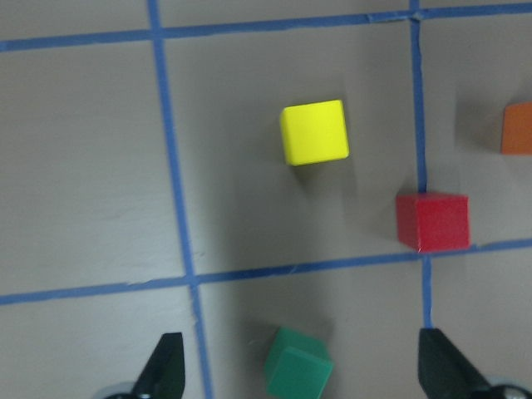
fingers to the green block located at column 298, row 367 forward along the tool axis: 0.181 meters
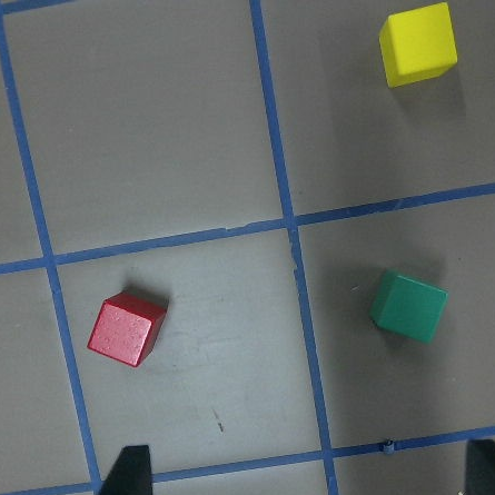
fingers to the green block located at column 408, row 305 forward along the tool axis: 0.292 meters
